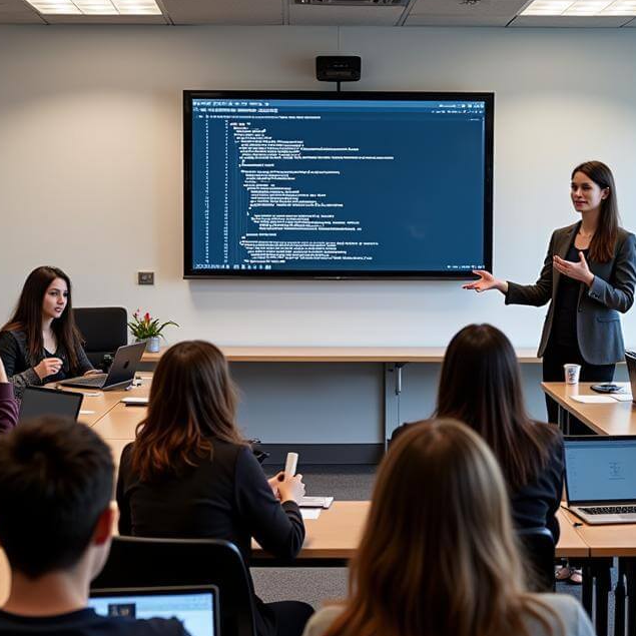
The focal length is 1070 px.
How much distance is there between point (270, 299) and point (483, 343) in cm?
467

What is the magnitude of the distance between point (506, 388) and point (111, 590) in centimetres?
118

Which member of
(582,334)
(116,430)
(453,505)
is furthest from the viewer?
(582,334)

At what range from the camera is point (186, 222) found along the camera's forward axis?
7.06 meters

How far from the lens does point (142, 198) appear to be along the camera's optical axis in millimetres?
7198

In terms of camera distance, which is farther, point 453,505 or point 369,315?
point 369,315

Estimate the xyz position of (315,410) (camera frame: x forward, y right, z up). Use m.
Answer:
(7.23, -0.01, -0.62)

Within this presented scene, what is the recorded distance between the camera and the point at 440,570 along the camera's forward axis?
132 centimetres

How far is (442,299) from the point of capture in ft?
23.5

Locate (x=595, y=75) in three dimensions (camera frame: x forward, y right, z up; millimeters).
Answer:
(7105, 1852, 1618)

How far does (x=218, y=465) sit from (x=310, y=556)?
0.44 m

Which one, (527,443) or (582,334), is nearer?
(527,443)

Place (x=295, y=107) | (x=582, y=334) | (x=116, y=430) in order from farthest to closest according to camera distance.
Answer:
(x=295, y=107) → (x=582, y=334) → (x=116, y=430)

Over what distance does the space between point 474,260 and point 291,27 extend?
6.38 ft

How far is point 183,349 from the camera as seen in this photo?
2.64 meters

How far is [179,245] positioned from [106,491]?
5806 mm

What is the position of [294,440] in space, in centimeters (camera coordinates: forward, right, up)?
(724, -16, -83)

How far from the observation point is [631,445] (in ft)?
10.5

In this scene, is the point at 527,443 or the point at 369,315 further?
the point at 369,315

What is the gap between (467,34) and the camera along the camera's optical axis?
7.08 metres

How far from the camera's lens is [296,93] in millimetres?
6970

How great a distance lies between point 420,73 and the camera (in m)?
7.08

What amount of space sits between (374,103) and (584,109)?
4.65 feet
